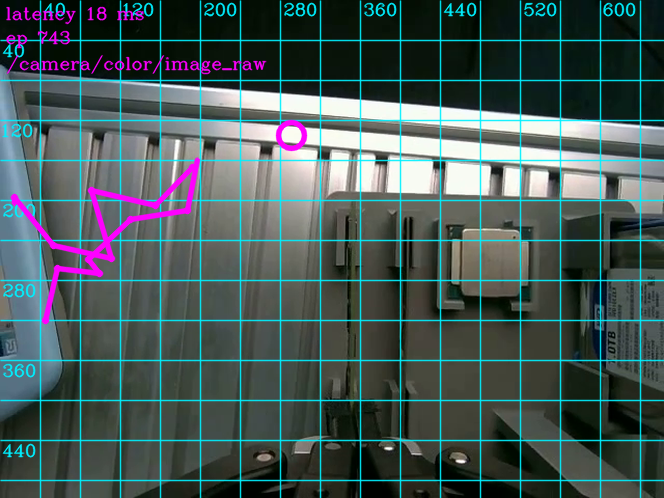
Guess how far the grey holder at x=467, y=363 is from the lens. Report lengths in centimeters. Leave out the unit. 27
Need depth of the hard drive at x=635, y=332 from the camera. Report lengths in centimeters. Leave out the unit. 21
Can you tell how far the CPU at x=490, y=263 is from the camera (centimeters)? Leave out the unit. 25
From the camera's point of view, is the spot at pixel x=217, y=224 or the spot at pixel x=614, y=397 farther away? spot at pixel x=217, y=224
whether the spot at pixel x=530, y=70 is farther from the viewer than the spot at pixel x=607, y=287 Yes
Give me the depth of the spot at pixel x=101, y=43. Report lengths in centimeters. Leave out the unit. 116
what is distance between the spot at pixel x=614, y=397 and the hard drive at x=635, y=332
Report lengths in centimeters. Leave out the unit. 4
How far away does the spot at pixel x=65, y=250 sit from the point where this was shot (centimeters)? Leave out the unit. 28
